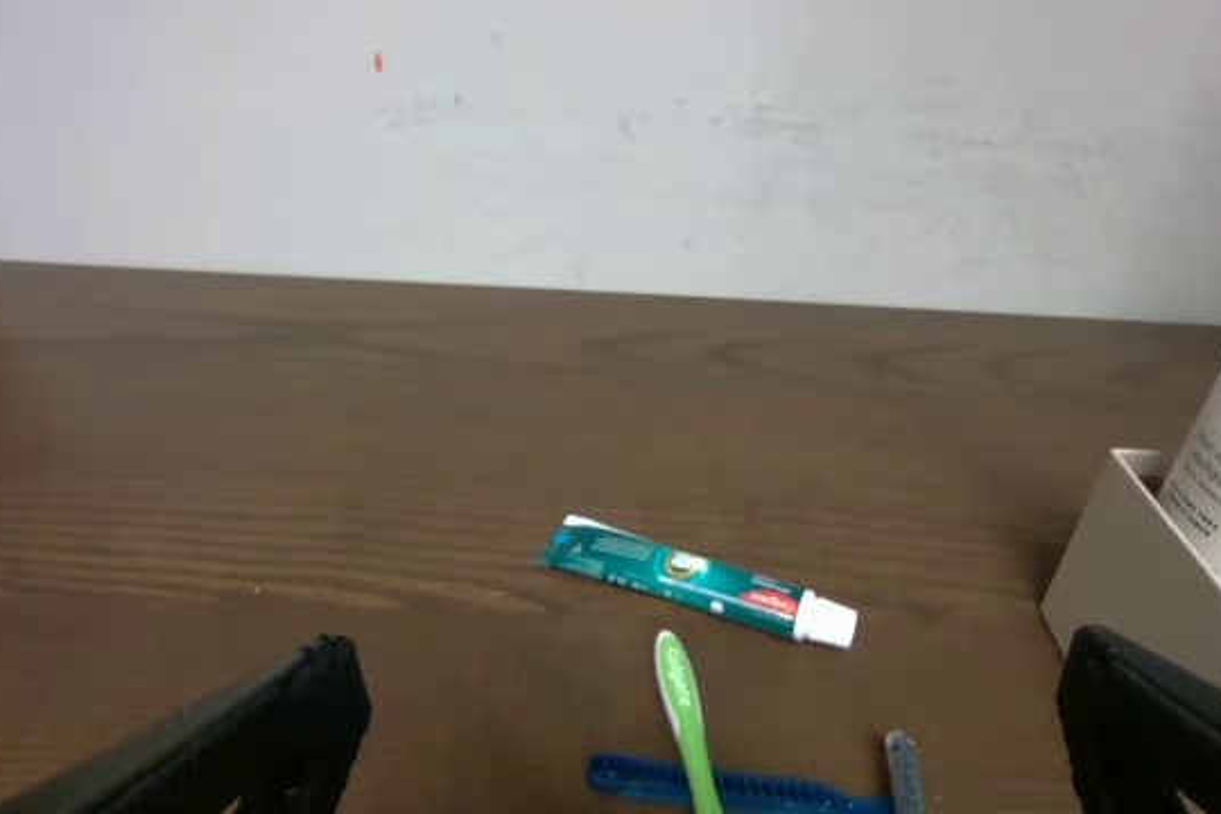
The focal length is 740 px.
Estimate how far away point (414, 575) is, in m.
0.329
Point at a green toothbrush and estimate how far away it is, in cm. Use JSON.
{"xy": [672, 663], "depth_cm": 27.8}
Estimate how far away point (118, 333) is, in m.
0.495
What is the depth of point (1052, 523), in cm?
39.6
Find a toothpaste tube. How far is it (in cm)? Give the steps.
Location: (595, 552)
Endpoints: (555, 538), (853, 629)
Size in the image = √((853 - 555)² + (629 - 538)²) = 312 px
Real size ≈ 14.0 cm
Distance from the camera = focal length × real size / size in the image = 740 × 14.0 / 312 = 33.2 cm
